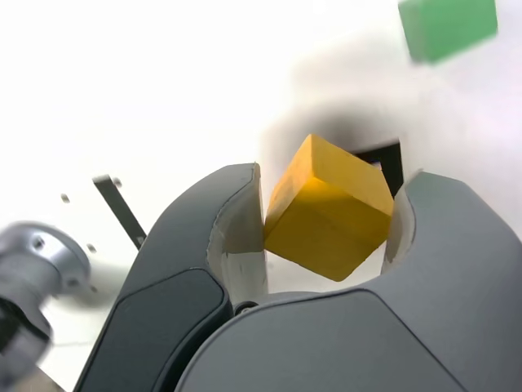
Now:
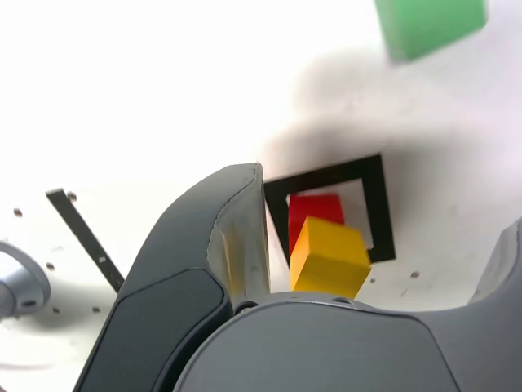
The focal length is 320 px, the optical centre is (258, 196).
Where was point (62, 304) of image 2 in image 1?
[100, 284]
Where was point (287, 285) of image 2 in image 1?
hidden
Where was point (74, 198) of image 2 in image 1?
[119, 183]
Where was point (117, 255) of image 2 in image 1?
hidden
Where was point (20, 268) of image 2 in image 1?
[66, 250]
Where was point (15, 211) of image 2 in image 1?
[63, 196]
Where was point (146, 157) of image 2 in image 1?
[189, 146]
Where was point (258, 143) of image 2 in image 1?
[292, 133]
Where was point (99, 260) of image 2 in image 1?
[139, 241]
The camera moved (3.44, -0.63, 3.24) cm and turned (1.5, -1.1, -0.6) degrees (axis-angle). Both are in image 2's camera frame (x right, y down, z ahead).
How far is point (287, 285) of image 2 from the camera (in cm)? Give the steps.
In image 1: hidden, so can't triangulate
Depth by eye ≈ 31.5 cm
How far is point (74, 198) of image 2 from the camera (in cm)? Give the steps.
In image 1: (119, 183)
Lens distortion: small
Corrected for the turn = (119, 183) rotated by (-1.5, 1.1, 0.6) degrees = (126, 190)
Parallax in x = 126 - 74 = 52 px
Pixels from centre = 126 - 258 = -132 px
Depth = (focal length × move right - pixels from centre × move ahead) / parallax = (320 × 3.44 - (-132) × 3.24) / 52 = (1100.8 - (-427.68)) / 52 = 1528.48 / 52 = 29.4 cm
